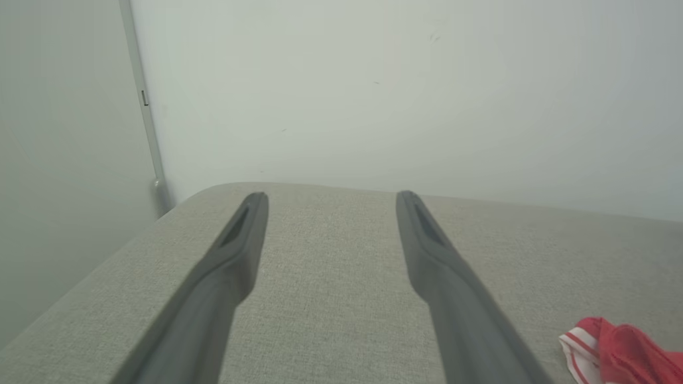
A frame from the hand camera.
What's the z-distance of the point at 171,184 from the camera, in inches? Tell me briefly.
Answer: In this image, the depth of the point at 171,184 is roughly 35.3 in.
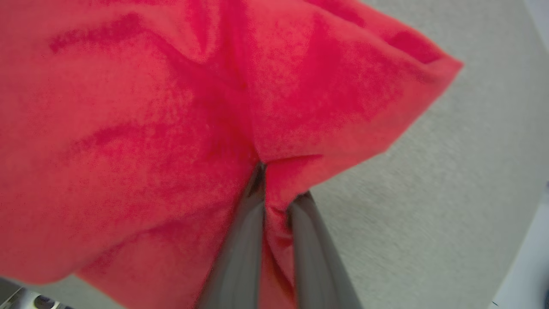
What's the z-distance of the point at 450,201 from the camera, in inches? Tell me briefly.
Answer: In this image, the depth of the point at 450,201 is roughly 7.4 in.
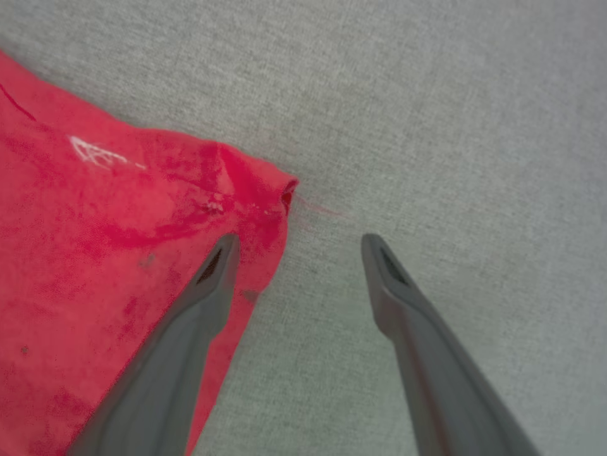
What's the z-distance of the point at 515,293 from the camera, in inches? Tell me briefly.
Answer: In this image, the depth of the point at 515,293 is roughly 6.3 in.
